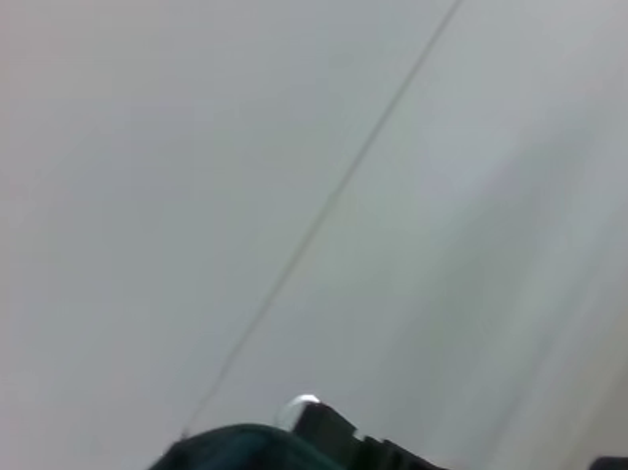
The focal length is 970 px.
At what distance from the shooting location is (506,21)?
85.9cm

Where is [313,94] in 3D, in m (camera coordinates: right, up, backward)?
(-0.001, 0.098, -0.681)

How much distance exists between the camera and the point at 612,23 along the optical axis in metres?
1.043

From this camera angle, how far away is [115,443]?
65.9 cm

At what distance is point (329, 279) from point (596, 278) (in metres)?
0.694

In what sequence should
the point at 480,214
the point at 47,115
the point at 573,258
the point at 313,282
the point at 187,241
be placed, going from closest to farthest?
1. the point at 47,115
2. the point at 187,241
3. the point at 313,282
4. the point at 480,214
5. the point at 573,258

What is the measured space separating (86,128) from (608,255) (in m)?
0.998

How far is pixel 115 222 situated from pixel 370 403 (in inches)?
17.76

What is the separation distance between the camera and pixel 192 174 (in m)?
0.614

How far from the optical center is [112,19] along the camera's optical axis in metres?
0.517

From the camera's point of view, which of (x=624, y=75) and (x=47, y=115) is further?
(x=624, y=75)

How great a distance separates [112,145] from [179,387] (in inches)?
8.39

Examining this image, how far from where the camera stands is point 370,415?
0.965 meters

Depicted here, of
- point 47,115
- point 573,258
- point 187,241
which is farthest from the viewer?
point 573,258

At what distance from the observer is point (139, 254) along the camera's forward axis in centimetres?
60.3

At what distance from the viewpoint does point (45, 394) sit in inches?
23.10

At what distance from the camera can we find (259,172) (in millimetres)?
666

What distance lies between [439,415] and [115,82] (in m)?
0.693

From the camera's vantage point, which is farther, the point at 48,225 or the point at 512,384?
the point at 512,384

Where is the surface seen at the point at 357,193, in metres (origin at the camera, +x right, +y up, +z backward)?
(0.035, 0.033, -0.778)

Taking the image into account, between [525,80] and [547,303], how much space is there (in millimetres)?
409

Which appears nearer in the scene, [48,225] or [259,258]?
[48,225]

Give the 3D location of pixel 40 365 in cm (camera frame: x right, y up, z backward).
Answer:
(-16.2, -7.8, -57.5)
